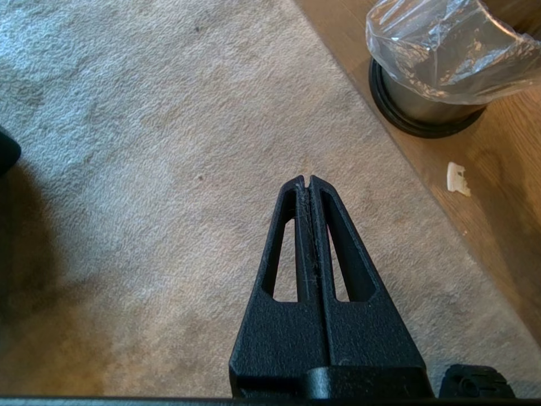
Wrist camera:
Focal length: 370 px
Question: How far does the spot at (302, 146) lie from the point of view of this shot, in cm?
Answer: Depth: 68.7 centimeters.

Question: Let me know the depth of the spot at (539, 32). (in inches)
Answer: Its depth is about 19.1 inches.

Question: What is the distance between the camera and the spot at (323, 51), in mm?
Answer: 712 millimeters or so.

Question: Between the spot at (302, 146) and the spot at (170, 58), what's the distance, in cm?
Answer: Just about 30.2 centimeters.

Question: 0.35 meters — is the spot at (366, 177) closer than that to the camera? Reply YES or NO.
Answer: NO

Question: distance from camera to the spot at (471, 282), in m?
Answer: 0.662 meters, roughly.

